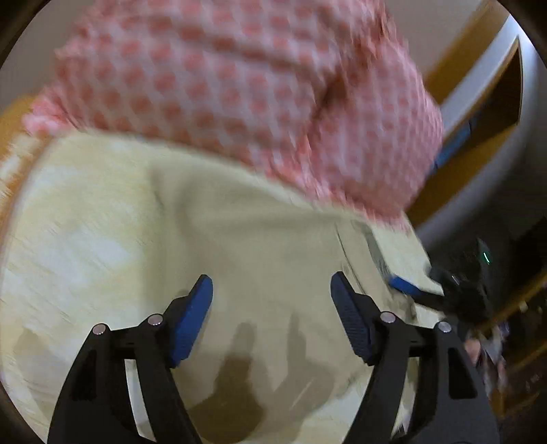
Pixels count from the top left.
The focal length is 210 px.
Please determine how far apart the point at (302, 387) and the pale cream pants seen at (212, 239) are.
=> 153 millimeters
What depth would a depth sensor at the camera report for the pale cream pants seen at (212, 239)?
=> 174 millimeters
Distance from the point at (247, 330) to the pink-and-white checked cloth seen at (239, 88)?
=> 275 millimeters
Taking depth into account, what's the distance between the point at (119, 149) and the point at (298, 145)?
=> 281 millimeters
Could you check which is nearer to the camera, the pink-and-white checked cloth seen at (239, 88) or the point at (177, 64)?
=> the point at (177, 64)
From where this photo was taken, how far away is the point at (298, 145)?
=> 347 millimeters
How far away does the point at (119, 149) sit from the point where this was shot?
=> 192 millimeters
